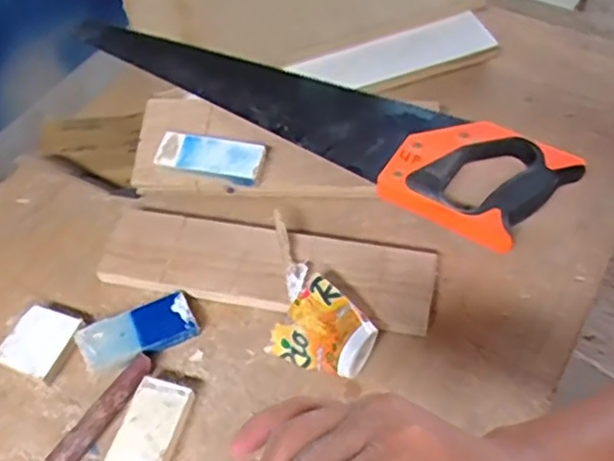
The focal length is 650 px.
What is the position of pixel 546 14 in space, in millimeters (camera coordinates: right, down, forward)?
(739, -665, 1995)

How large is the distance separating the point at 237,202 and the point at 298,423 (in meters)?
0.35

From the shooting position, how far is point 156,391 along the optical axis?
1.576 ft

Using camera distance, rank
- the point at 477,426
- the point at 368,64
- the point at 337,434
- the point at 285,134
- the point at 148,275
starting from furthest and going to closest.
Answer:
the point at 368,64, the point at 285,134, the point at 148,275, the point at 477,426, the point at 337,434

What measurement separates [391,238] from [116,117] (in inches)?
12.14

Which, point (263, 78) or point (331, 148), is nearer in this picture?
point (331, 148)

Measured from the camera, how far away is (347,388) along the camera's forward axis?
1.592 ft

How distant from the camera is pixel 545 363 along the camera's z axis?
0.50m

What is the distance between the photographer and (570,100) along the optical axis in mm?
659

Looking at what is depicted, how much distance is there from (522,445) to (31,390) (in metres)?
0.38

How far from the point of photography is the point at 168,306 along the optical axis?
0.52m

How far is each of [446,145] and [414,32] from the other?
0.528 feet

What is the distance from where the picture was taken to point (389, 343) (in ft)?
1.67

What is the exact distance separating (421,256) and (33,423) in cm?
32.8

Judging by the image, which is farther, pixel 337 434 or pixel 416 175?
pixel 416 175

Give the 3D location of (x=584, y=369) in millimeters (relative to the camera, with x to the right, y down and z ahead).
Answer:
(559, 280, 1303)

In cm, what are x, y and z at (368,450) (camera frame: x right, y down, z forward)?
(2.3, 8.1, 23.8)

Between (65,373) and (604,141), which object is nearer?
(65,373)

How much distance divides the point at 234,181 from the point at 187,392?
188 millimetres

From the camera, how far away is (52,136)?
659 millimetres

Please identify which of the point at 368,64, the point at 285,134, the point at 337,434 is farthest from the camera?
the point at 368,64

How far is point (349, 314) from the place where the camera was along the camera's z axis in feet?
1.59

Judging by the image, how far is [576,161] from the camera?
1.814 ft
